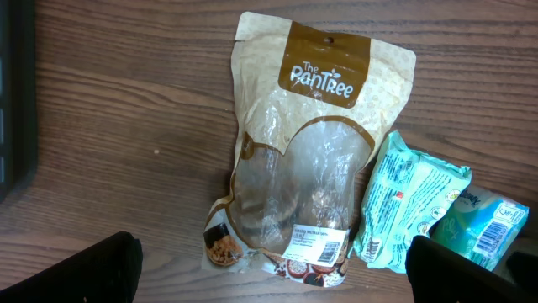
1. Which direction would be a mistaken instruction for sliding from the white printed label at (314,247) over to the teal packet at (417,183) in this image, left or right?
left
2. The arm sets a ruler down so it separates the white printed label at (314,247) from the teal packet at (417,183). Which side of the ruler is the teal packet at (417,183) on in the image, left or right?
right
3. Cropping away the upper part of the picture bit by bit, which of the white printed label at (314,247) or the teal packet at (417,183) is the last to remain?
the white printed label
